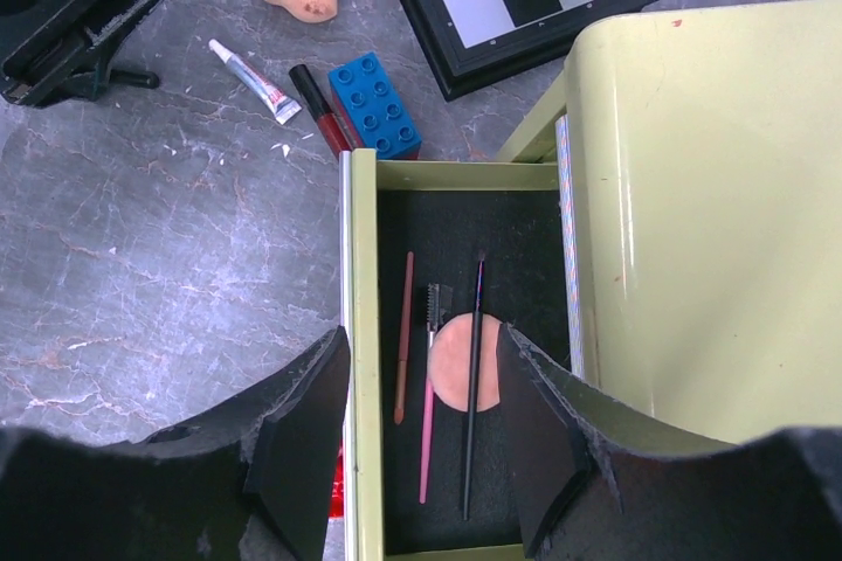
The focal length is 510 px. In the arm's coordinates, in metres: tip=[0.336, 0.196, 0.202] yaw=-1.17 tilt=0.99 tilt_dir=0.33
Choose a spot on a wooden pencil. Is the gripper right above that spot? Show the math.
Wooden pencil: pixel (405, 333)
Where the gripper would land: (395, 334)
Offset right in the picture ≈ 0.007 m
Offset up in the picture ≈ 0.000 m
Picture right, in the arm's axes = (cos(yaw), sin(yaw)) = (cos(-1.17), sin(-1.17)) = (0.390, -0.921)
Picture up, in the arm's axes = (-sin(yaw), cos(yaw)) = (0.921, 0.390)
Move = offset right · picture right + offset up · picture up = 0.007 · (0.390, -0.921) + 0.000 · (0.921, 0.390) = (0.003, -0.006) m
Target = tip + move = (0.336, 0.196) + (0.003, -0.006) = (0.339, 0.190) m
Distance to move = √(0.003² + (-0.006)²) = 0.007 m
Lined up (within 0.02 m)? 0.007 < 0.02, so yes
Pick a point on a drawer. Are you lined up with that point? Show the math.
Drawer: pixel (361, 351)
Where the gripper would land: (395, 334)
Offset right in the picture ≈ -0.020 m
Offset up in the picture ≈ -0.008 m
Picture right, in the arm's axes = (cos(yaw), sin(yaw)) = (cos(-1.17), sin(-1.17)) = (0.390, -0.921)
Picture up, in the arm's axes = (-sin(yaw), cos(yaw)) = (0.921, 0.390)
Move = offset right · picture right + offset up · picture up = -0.020 · (0.390, -0.921) + (-0.008) · (0.921, 0.390) = (-0.015, 0.015) m
Target = tip + move = (0.336, 0.196) + (-0.015, 0.015) = (0.321, 0.211) m
Distance to move = √((-0.015)² + 0.015²) = 0.021 m
Lined up (within 0.02 m)? 0.021 ≥ 0.02, so no
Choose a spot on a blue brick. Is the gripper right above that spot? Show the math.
Blue brick: pixel (374, 105)
Where the gripper would land: (395, 334)
Offset right in the picture ≈ -0.014 m
Offset up in the picture ≈ 0.138 m
Picture right, in the arm's axes = (cos(yaw), sin(yaw)) = (cos(-1.17), sin(-1.17)) = (0.390, -0.921)
Picture up, in the arm's axes = (-sin(yaw), cos(yaw)) = (0.921, 0.390)
Move = offset right · picture right + offset up · picture up = -0.014 · (0.390, -0.921) + 0.138 · (0.921, 0.390) = (0.122, 0.067) m
Target = tip + move = (0.336, 0.196) + (0.122, 0.067) = (0.458, 0.263) m
Distance to move = √(0.122² + 0.067²) = 0.139 m
Lined up (within 0.02 m)? 0.139 ≥ 0.02, so no
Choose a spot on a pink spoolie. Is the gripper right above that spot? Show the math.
Pink spoolie: pixel (427, 415)
Where the gripper would land: (395, 334)
Offset right in the picture ≈ 0.020 m
Offset up in the picture ≈ -0.050 m
Picture right, in the arm's axes = (cos(yaw), sin(yaw)) = (cos(-1.17), sin(-1.17)) = (0.390, -0.921)
Picture up, in the arm's axes = (-sin(yaw), cos(yaw)) = (0.921, 0.390)
Move = offset right · picture right + offset up · picture up = 0.020 · (0.390, -0.921) + (-0.050) · (0.921, 0.390) = (-0.038, -0.038) m
Target = tip + move = (0.336, 0.196) + (-0.038, -0.038) = (0.298, 0.158) m
Distance to move = √((-0.038)² + (-0.038)²) = 0.054 m
Lined up (within 0.02 m)? 0.054 ≥ 0.02, so no
